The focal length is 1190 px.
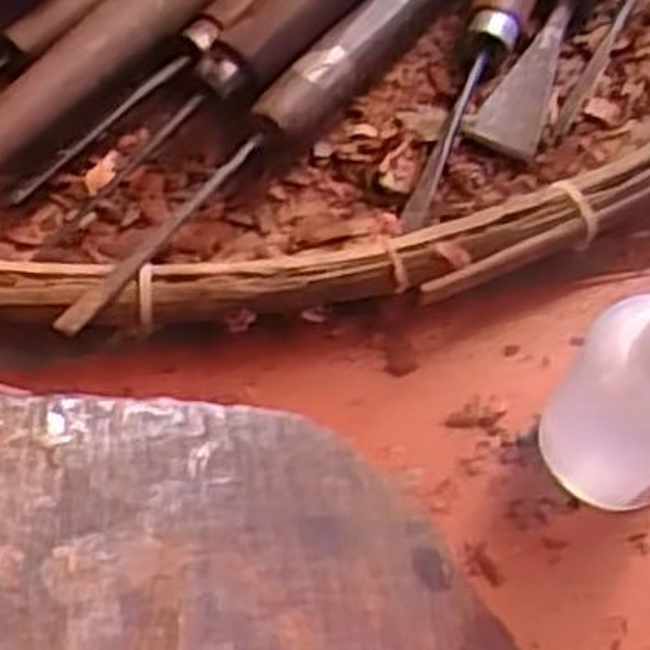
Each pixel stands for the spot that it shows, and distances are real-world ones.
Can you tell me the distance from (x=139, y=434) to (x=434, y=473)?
0.093 metres

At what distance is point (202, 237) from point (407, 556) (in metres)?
0.107

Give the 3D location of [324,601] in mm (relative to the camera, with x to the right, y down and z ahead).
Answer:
(0, 57, 248)

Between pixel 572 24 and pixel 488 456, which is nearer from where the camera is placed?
pixel 488 456

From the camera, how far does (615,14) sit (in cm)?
37.4

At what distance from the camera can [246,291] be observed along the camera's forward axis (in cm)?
30.5

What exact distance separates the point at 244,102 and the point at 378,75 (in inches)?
1.84

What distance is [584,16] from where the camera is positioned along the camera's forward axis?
369 millimetres

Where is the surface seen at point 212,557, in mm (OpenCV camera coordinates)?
(-22, 46, 238)

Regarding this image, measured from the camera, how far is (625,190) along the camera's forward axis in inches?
12.87

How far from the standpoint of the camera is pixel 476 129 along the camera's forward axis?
0.343 meters

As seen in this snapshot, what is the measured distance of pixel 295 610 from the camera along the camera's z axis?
24.3 centimetres

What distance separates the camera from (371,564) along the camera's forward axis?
262 mm

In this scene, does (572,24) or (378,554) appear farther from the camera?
(572,24)

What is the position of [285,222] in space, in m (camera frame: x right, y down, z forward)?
(-0.011, -0.029, 0.334)

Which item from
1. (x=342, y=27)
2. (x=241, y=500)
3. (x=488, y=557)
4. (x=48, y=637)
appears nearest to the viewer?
(x=48, y=637)

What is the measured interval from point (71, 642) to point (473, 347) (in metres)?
0.150

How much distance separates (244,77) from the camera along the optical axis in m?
0.328

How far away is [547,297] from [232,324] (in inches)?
3.56

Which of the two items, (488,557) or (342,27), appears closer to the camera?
(488,557)

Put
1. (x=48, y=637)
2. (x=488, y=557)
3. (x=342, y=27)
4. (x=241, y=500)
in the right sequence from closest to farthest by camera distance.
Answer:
1. (x=48, y=637)
2. (x=241, y=500)
3. (x=488, y=557)
4. (x=342, y=27)

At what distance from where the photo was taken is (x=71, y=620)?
217 millimetres
